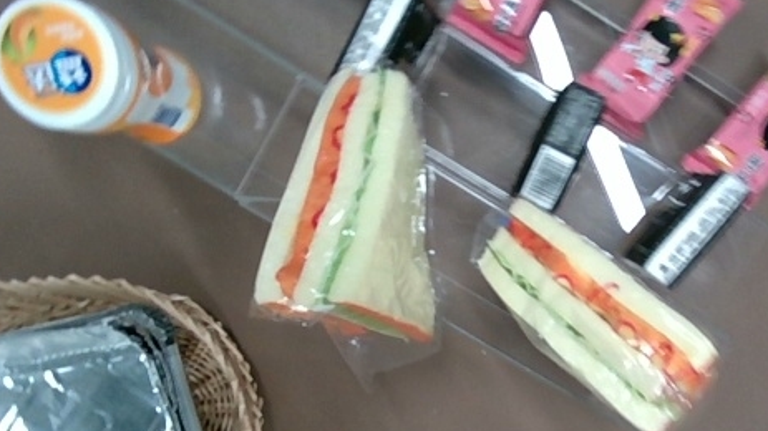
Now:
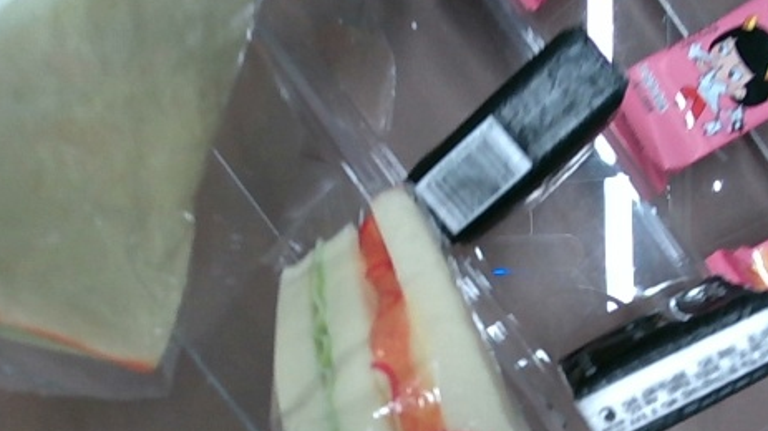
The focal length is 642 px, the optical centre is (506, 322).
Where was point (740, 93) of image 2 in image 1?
[664, 60]
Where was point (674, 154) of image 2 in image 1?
[639, 111]
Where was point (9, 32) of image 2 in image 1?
[384, 201]
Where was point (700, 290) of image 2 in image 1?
[686, 186]
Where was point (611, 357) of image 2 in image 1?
[652, 239]
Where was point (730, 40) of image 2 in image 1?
[645, 31]
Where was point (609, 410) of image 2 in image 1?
[663, 266]
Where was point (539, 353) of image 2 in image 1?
hidden
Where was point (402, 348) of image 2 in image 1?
[565, 265]
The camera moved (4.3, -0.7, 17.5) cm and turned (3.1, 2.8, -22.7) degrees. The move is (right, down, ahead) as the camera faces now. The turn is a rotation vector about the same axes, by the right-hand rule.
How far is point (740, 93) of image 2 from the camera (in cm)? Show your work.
Same point in image 1: (664, 60)
Lens distortion: small
Corrected for the turn = (664, 60) rotated by (-3.1, -2.8, 22.7) degrees = (708, 174)
Shift in y = 174 - 93 = 81 px
Pixels from centre = 174 - 322 = -148 px
Depth = (focal length × move down - pixels from centre × move ahead) / shift = (642 × (-0.7) - (-148) × 17.5) / 81 = (-449.4 - (-2590)) / 81 = 2140.6 / 81 = 26.4 cm
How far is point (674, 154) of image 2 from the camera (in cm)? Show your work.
Same point in image 1: (639, 111)
Lens distortion: small
Corrected for the turn = (639, 111) rotated by (-3.1, -2.8, 22.7) degrees = (668, 210)
Shift in y = 210 - 154 = 56 px
Pixels from centre = 210 - 322 = -112 px
Depth = (focal length × move down - pixels from centre × move ahead) / shift = (642 × (-0.7) - (-112) × 17.5) / 56 = (-449.4 - (-1960)) / 56 = 1510.6 / 56 = 27.0 cm
